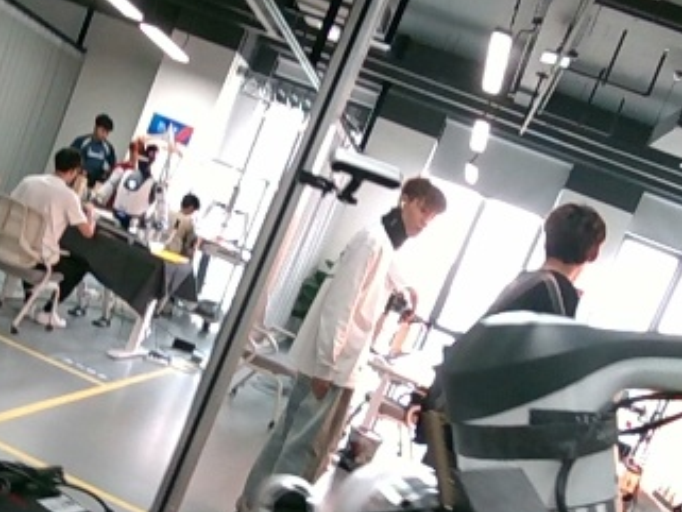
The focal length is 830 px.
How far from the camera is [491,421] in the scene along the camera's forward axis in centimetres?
48.5

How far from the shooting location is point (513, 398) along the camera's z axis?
48.7 cm

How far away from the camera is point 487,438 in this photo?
0.483 meters

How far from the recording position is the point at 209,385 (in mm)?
1328

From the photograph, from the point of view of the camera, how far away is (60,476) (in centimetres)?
137.2

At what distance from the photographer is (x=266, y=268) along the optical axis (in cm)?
131.4

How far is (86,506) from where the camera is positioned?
133.1 centimetres

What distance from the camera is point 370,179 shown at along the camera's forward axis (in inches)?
52.10
